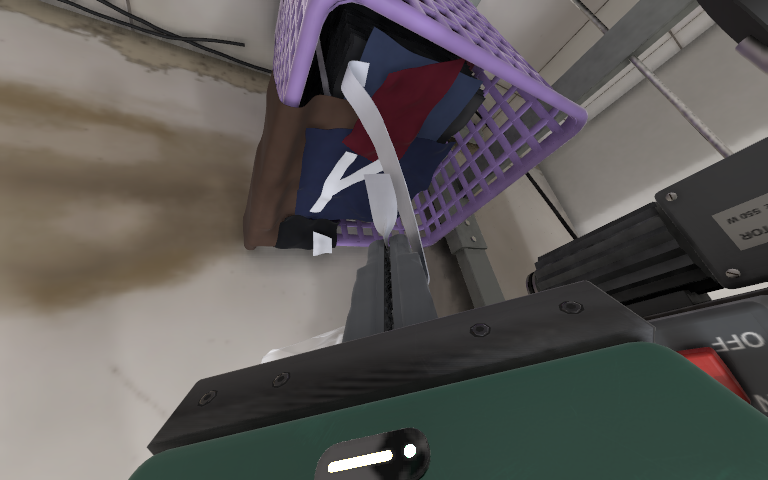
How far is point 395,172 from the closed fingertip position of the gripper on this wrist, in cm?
5.8

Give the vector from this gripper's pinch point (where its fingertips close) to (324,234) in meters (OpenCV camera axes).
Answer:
(-0.098, -0.018, 0.247)

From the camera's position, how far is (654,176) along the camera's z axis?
854mm

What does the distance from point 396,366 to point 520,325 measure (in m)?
0.029

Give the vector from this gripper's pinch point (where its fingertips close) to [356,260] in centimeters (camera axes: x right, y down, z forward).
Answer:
(-5.5, 2.8, 32.0)

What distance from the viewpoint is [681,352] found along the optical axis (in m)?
0.145

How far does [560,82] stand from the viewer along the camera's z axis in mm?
476

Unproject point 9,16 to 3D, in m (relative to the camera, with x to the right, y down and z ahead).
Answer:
(-0.564, -0.337, 0.419)

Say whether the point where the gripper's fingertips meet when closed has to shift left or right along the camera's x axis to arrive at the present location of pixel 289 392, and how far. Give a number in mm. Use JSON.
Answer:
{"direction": "left", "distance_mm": 27}

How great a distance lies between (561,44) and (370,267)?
907 mm

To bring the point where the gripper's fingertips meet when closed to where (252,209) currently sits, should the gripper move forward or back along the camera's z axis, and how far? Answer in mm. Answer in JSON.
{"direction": "forward", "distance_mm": 148}

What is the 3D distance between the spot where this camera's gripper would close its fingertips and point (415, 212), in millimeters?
387

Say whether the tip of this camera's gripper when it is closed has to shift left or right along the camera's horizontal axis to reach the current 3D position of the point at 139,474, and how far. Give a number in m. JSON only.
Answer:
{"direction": "left", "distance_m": 0.054}

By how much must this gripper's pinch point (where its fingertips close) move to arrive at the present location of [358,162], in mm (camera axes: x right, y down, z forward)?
(-35, -100, 140)

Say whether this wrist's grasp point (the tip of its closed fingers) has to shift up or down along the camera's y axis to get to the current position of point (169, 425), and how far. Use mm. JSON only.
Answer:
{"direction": "down", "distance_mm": 36}

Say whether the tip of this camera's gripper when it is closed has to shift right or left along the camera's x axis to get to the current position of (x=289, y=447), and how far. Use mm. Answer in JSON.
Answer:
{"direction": "left", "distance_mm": 23}

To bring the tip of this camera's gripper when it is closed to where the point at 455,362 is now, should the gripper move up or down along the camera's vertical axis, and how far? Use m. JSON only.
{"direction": "down", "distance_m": 0.017}

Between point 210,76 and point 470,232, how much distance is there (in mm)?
616

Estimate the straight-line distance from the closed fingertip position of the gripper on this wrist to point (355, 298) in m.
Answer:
0.071

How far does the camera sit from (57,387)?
0.885 feet
